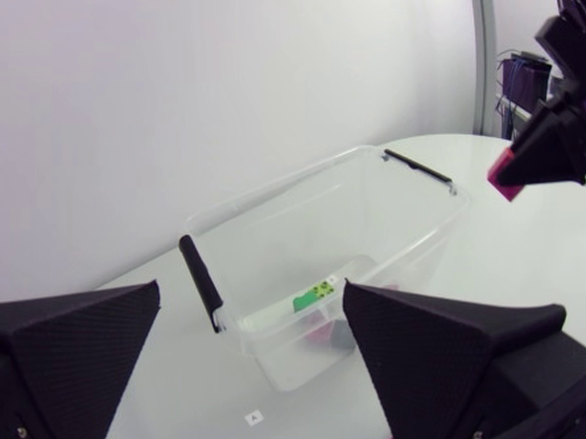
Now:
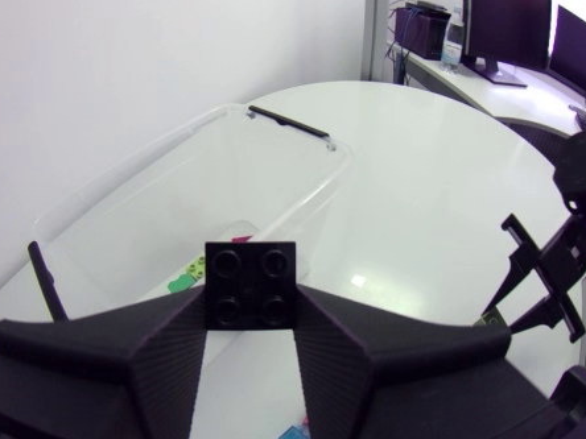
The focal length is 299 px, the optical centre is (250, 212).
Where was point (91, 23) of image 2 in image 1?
[236, 56]
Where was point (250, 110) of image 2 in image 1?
[384, 152]
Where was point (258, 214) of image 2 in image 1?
[377, 250]
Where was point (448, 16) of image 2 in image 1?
[549, 67]
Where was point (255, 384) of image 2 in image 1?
[352, 401]
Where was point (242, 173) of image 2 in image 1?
[369, 210]
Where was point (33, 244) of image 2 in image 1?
[186, 237]
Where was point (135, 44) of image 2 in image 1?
[274, 81]
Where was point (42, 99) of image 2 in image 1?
[187, 118]
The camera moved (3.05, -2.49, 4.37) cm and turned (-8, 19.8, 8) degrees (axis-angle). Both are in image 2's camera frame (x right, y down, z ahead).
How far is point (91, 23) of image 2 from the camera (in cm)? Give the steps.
Same point in image 1: (236, 56)
Lens distortion: too large to triangulate
Estimated depth ≈ 37.4 cm
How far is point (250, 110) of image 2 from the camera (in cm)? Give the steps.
Same point in image 1: (384, 152)
Lens distortion: too large to triangulate
Estimated depth ≈ 33.2 cm
